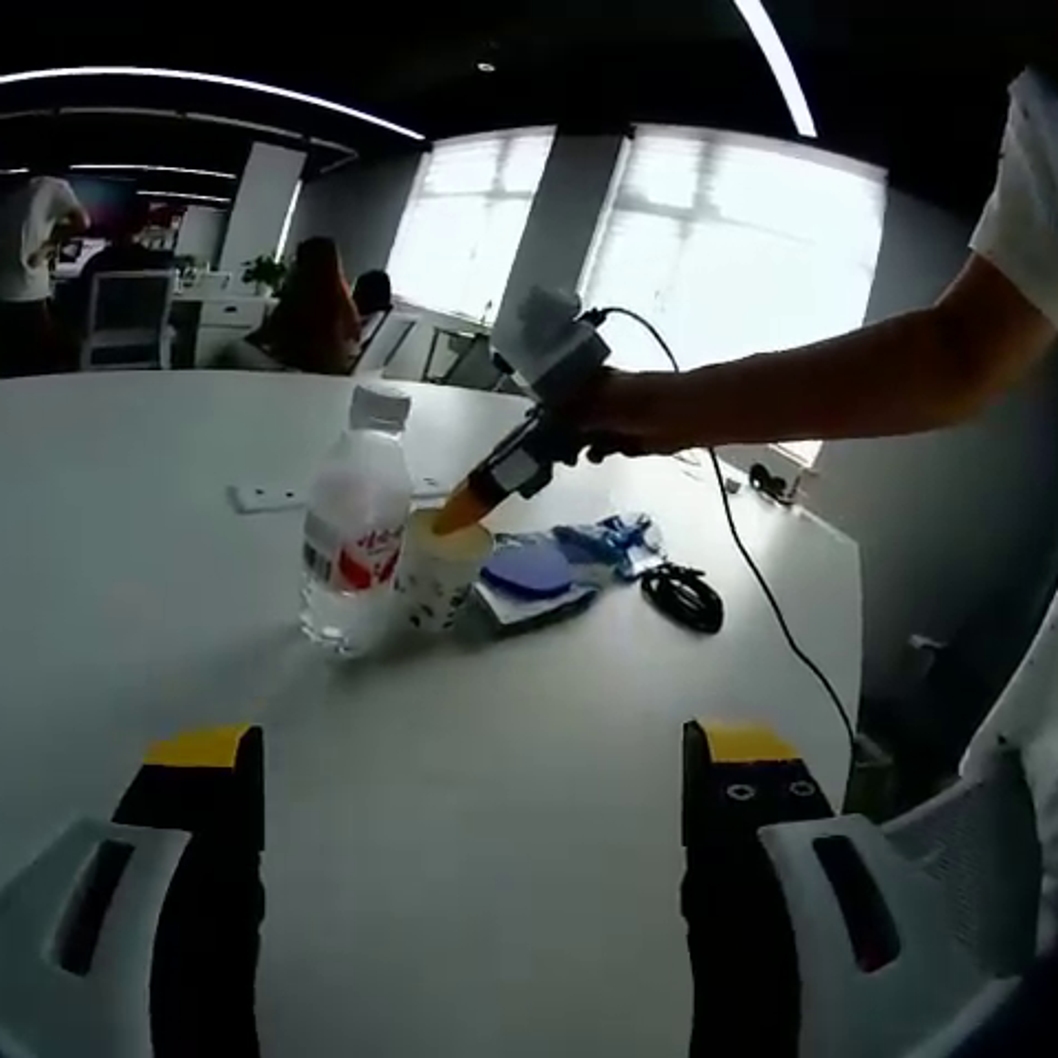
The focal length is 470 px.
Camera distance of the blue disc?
The photo places the blue disc at a depth of 0.461 m.
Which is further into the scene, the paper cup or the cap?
Of the paper cup and the cap, the one sitting further away is the paper cup.
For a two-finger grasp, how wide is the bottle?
In reality, the bottle is 0.057 m wide.
